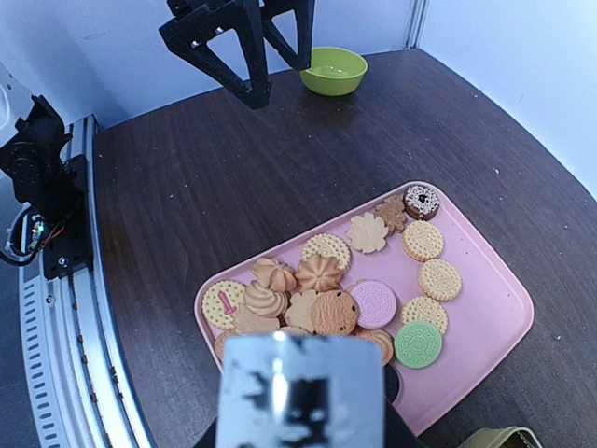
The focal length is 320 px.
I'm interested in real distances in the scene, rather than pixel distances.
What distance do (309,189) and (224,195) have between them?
100 millimetres

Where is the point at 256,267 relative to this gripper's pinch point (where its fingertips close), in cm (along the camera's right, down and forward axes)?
(-4.4, -1.3, 19.1)

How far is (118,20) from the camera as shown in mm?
364

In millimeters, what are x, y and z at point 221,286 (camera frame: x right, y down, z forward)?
(-77, 61, 289)

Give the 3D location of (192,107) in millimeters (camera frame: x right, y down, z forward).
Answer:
(-176, -182, 463)

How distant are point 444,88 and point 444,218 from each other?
12.94 inches

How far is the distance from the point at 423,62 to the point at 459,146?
0.927 feet

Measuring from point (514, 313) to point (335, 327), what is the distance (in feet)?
0.67

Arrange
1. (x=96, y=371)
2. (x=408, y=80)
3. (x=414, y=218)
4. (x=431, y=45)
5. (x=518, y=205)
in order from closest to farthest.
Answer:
(x=96, y=371) → (x=414, y=218) → (x=518, y=205) → (x=408, y=80) → (x=431, y=45)

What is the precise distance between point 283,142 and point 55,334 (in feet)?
1.21

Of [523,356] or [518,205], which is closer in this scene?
[523,356]

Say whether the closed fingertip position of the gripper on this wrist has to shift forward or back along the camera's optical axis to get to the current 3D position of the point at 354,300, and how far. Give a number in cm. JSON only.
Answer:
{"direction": "forward", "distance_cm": 17.2}

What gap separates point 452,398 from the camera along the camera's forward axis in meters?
0.23

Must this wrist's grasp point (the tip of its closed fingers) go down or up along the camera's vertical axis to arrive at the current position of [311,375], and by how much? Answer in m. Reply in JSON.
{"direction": "up", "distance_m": 0.021}

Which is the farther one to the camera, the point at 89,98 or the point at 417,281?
the point at 89,98

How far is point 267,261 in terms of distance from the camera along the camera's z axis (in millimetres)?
288

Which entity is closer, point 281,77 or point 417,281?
point 417,281

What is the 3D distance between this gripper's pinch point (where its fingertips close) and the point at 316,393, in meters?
0.04

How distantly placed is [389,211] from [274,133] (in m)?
0.19

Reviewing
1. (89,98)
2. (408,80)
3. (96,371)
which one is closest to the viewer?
(96,371)

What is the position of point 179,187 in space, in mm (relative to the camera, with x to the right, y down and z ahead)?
(-152, -43, 369)

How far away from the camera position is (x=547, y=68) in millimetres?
404

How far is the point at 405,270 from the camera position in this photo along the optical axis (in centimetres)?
31.0

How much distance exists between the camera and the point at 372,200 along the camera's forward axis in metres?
0.36

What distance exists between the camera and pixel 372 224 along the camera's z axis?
12.60 inches

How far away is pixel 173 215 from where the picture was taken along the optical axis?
13.58 inches

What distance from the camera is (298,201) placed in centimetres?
36.1
